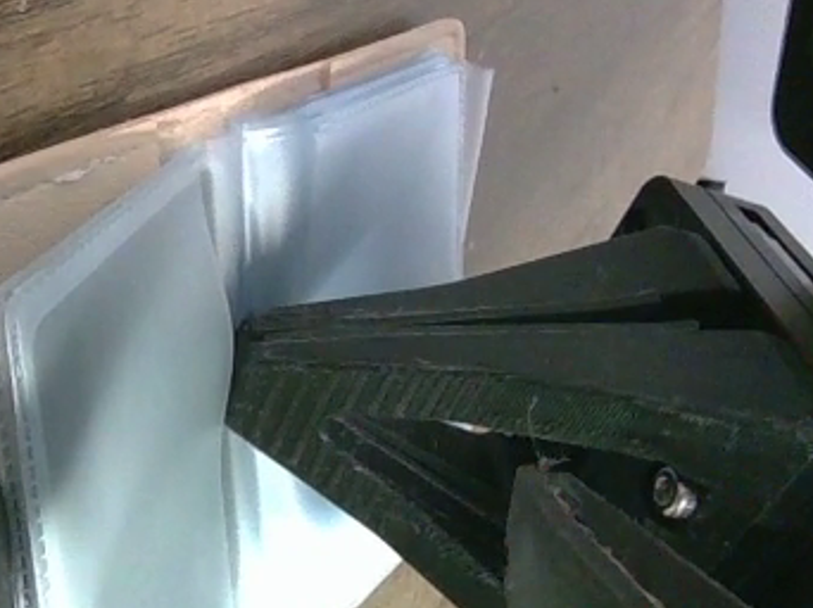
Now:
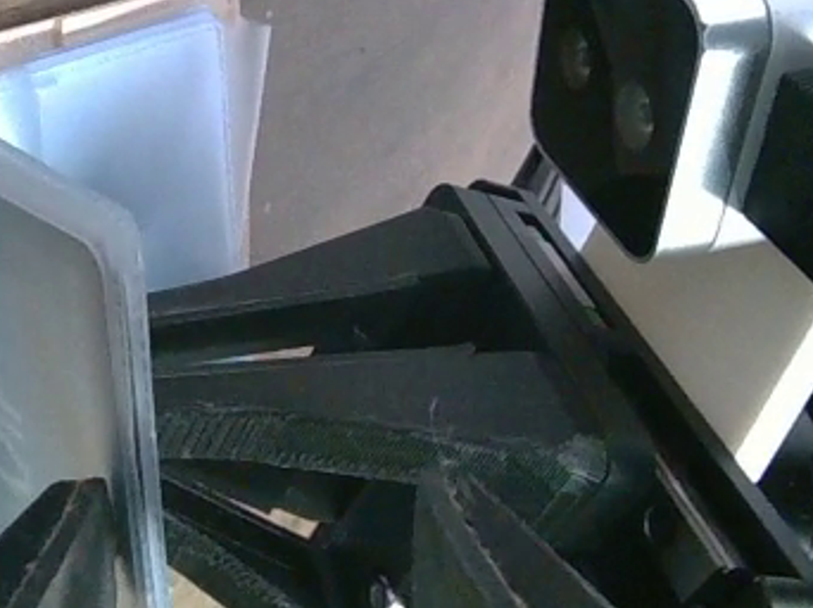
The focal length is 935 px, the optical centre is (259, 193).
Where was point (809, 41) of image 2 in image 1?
out of view
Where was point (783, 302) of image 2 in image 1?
out of view
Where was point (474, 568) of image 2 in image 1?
on the gripper
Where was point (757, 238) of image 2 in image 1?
out of view
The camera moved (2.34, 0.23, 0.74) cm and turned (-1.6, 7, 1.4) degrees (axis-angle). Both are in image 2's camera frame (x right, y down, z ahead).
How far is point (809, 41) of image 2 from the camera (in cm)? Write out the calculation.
Match in image 1: out of view, so can't triangulate
Depth ≈ 11.4 cm
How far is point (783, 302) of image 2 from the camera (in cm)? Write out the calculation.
Match in image 1: out of view, so can't triangulate
Depth ≈ 13.0 cm
